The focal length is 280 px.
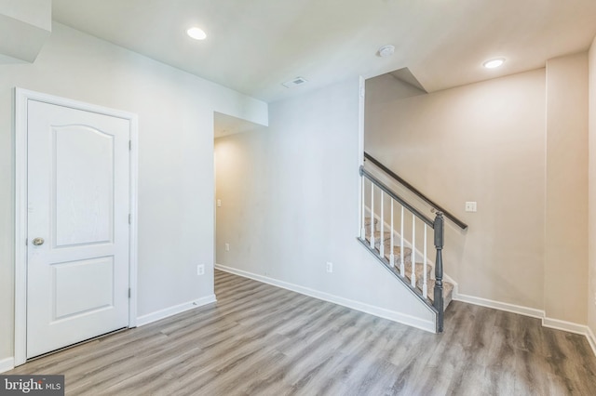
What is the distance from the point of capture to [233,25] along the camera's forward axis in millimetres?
2264

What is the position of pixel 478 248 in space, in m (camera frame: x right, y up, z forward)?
(2.15, -0.61, 3.32)

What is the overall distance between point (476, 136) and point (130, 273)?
407cm

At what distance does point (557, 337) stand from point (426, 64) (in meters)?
2.86

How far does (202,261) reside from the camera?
3.33 metres

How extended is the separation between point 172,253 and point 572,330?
4030 millimetres

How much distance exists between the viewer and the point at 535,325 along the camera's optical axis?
2.77 m

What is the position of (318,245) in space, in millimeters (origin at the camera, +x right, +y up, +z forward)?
(258, -619, 3580)

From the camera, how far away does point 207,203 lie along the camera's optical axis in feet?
11.1

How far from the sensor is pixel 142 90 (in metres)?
2.77

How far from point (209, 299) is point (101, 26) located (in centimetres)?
291

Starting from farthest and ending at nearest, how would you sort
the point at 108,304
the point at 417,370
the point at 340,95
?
the point at 340,95
the point at 108,304
the point at 417,370

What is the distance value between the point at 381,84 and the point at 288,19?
2.42 m

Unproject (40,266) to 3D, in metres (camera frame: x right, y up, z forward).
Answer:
(-2.04, -0.54, 2.20)

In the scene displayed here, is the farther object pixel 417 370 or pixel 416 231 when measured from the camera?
pixel 416 231

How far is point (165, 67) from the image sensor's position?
9.65ft

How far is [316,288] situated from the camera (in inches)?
141

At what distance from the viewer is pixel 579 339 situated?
97.5 inches

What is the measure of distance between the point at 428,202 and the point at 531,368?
193cm

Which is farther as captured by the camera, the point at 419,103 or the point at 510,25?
the point at 419,103

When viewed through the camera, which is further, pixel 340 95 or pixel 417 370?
pixel 340 95

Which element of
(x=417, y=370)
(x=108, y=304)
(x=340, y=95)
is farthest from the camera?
(x=340, y=95)

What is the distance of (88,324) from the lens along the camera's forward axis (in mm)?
2447
